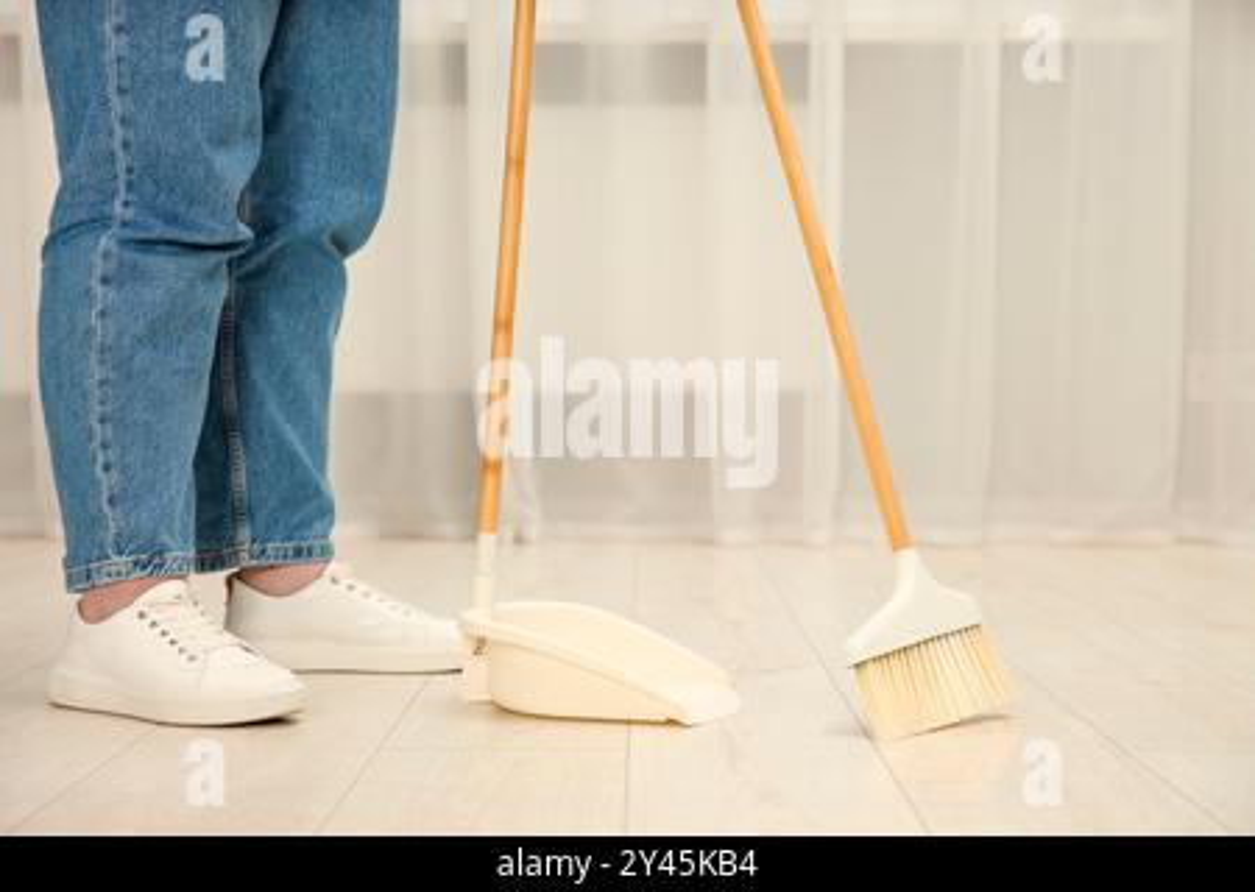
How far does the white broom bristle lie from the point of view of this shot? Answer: 2.31 m
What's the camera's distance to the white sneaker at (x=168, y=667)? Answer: 2.33 m
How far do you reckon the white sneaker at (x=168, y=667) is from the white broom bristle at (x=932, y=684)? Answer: 0.74 m
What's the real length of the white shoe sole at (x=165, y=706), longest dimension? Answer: 0.25 m
